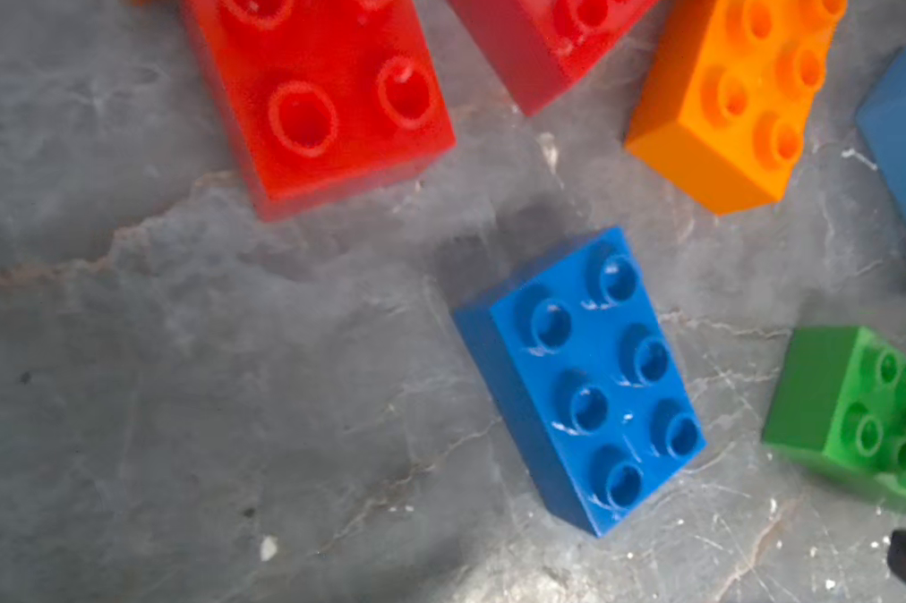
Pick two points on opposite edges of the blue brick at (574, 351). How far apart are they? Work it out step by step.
True size ≈ 4.6 cm
Edges: (534, 270), (647, 497)
Size in the image = √((647 − 534)² + (497 − 270)²) = 254 px
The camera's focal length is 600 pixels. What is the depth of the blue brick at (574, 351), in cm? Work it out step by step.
Distance = focal length × true size ÷ size in the image = 600 × 4.6 ÷ 254 = 10.9 cm
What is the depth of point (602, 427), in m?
0.110
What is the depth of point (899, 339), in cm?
18.3
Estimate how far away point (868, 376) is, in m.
0.148
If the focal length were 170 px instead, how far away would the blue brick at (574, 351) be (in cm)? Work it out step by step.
Distance = focal length × true size ÷ size in the image = 170 × 4.6 ÷ 254 = 3.1 cm
